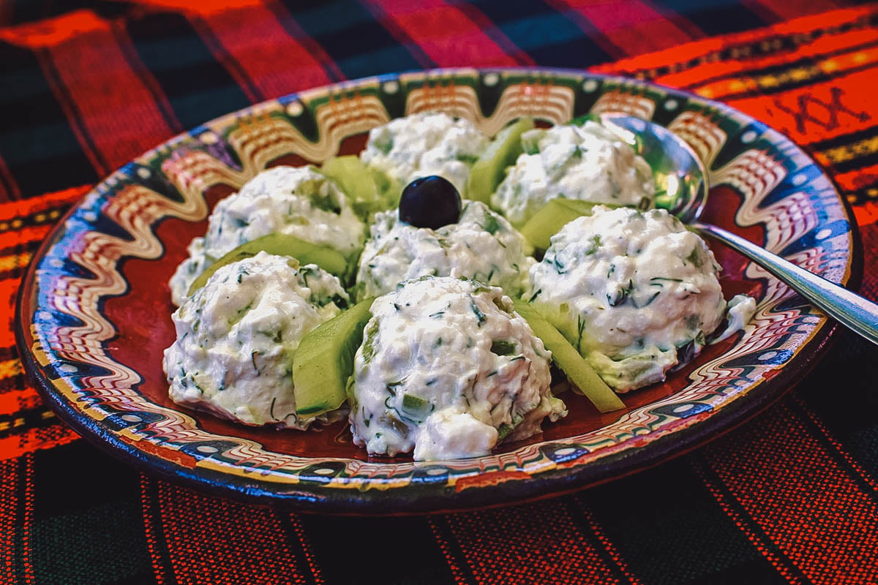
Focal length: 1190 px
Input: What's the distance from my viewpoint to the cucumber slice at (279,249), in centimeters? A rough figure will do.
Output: About 36 centimeters
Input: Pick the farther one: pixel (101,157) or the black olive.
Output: Pixel (101,157)
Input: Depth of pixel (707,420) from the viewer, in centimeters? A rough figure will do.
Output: About 28 centimeters
